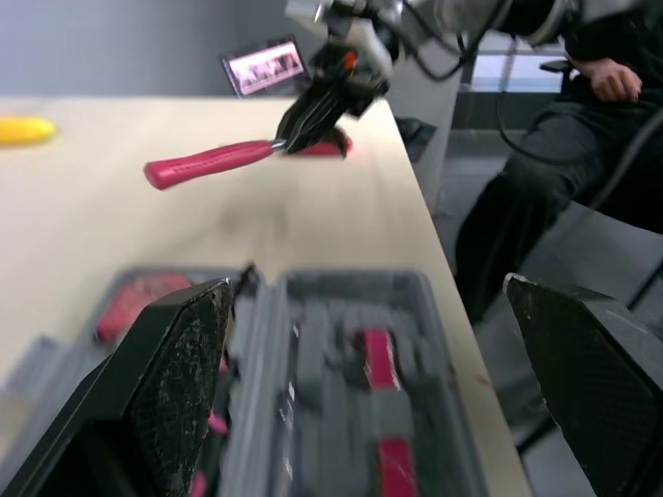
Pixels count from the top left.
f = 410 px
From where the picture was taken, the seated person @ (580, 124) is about 98.4 centimeters away.
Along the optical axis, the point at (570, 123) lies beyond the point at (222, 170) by 68.2 centimeters.
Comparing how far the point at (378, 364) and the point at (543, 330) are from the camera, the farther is the point at (378, 364).
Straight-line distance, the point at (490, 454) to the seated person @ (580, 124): 100.6 centimeters.
